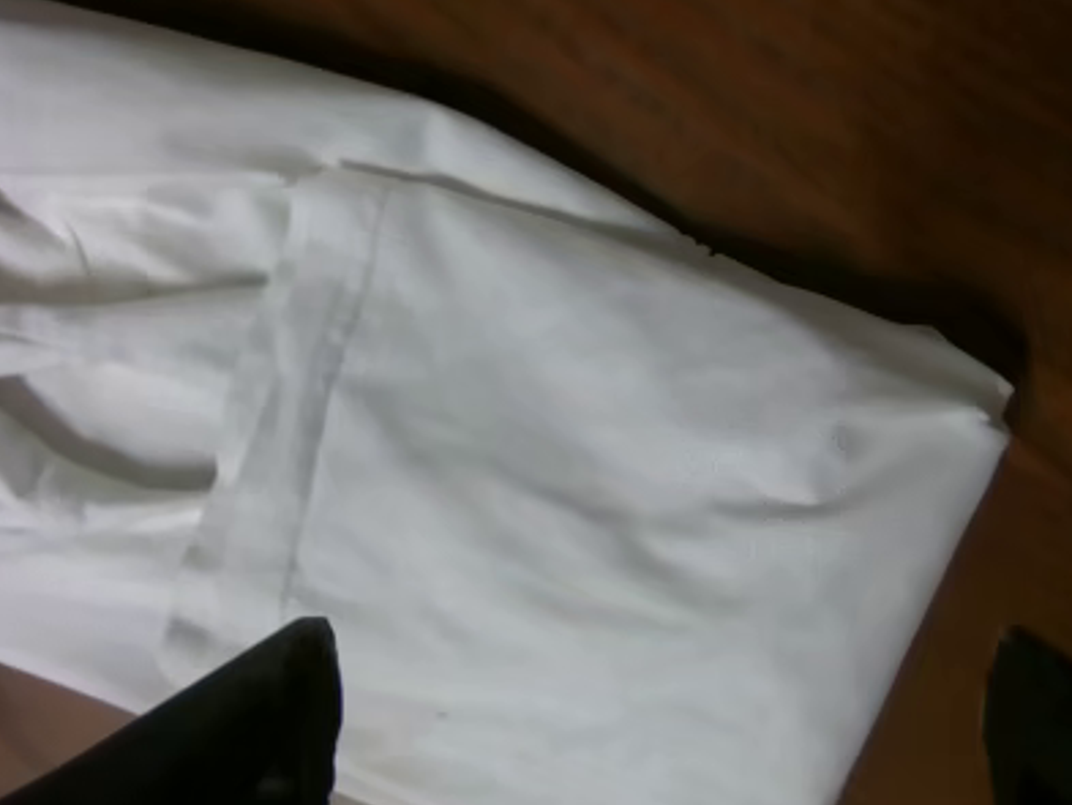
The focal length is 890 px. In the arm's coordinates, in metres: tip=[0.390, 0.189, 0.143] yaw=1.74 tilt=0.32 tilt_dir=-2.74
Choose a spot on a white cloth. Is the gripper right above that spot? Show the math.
White cloth: pixel (601, 467)
Where the gripper would land: (707, 432)
Offset right in the picture ≈ -0.029 m
Offset up in the picture ≈ -0.011 m
Picture right, in the arm's axes = (cos(yaw), sin(yaw)) = (cos(1.74), sin(1.74)) = (-0.168, 0.986)
Picture up, in the arm's axes = (-sin(yaw), cos(yaw)) = (-0.986, -0.168)
Move = offset right × picture right + offset up × picture up = -0.029 × (-0.168, 0.986) + (-0.011) × (-0.986, -0.168) = (0.016, -0.027) m
Target = tip + move = (0.390, 0.189) + (0.016, -0.027) = (0.406, 0.162) m
Length of the move = √(0.016² + (-0.027)²) = 0.031 m
Lined up (within 0.02 m)? 0.031 ≥ 0.02, so no
